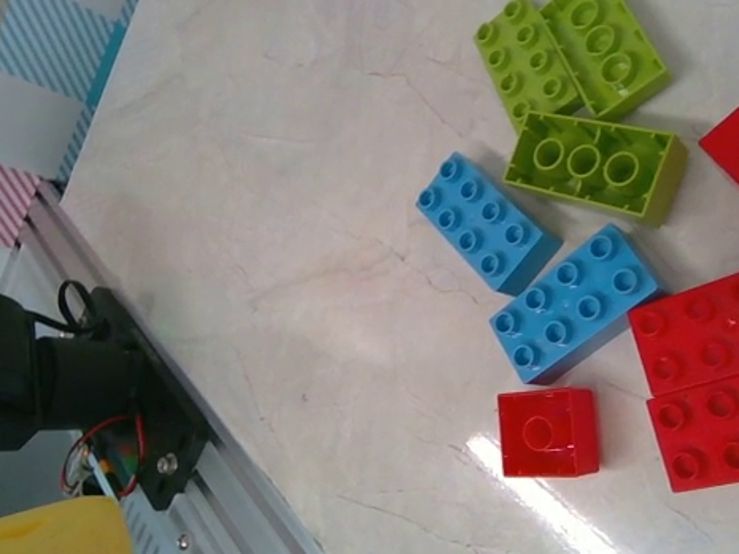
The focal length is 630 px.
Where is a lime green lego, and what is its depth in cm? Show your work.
Pixel: (619, 169)
Opposite edges: (518, 138), (677, 183)
Size in the image = sqrt((677 - 518)^2 + (183 - 138)^2) = 165 px
True size: about 6.7 cm
Distance = focal length * true size / size in the image = 630 * 6.7 / 165 = 25.6 cm
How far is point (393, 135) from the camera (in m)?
0.335
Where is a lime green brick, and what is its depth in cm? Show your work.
Pixel: (517, 46)
Opposite edges: (493, 79), (556, 49)
Size in the image = sqrt((556 - 493)^2 + (79 - 49)^2) = 70 px
True size: about 3.1 cm
Distance = focal length * true size / size in the image = 630 * 3.1 / 70 = 27.9 cm
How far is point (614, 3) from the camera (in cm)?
25.5
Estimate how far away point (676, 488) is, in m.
0.203
